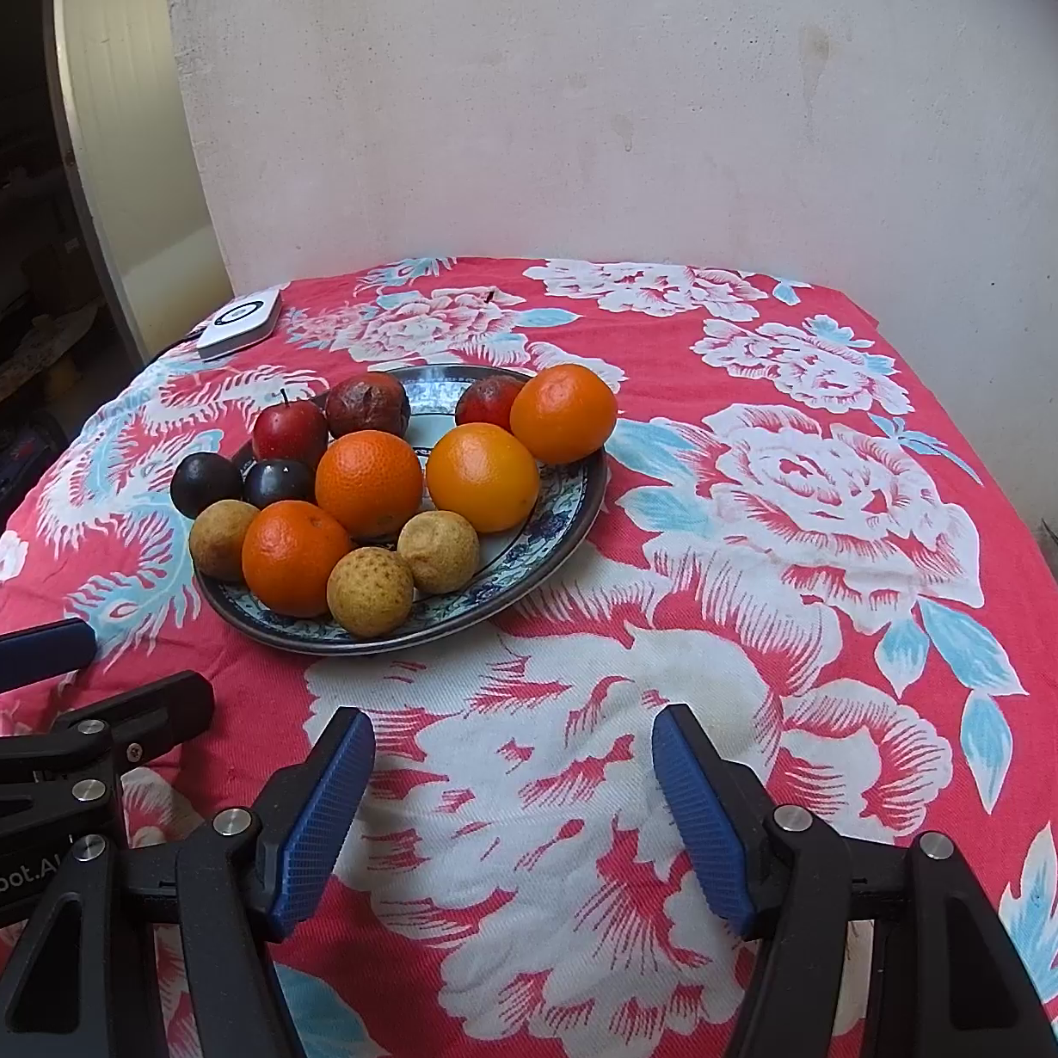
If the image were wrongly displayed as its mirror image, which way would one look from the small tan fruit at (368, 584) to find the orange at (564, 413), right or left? left
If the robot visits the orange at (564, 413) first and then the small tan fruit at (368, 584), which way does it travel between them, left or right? left
